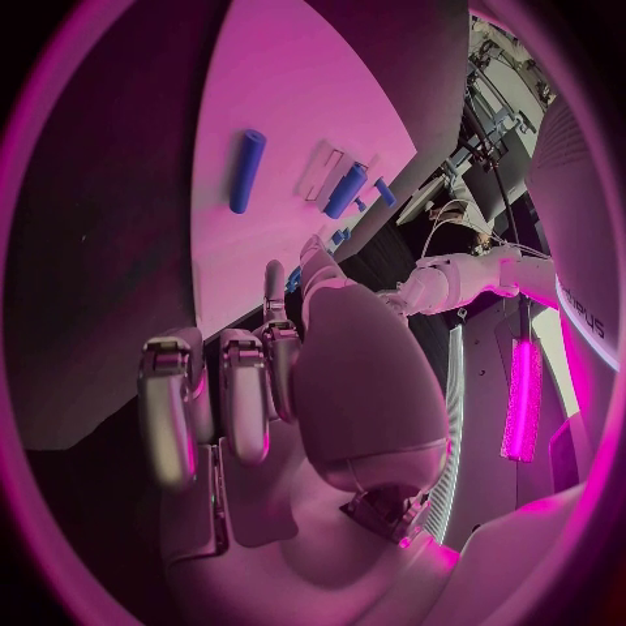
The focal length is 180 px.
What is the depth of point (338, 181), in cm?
16.7
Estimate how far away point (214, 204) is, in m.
0.111
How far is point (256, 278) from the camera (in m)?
0.273
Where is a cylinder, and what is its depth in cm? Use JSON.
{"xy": [245, 171], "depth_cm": 9.2}
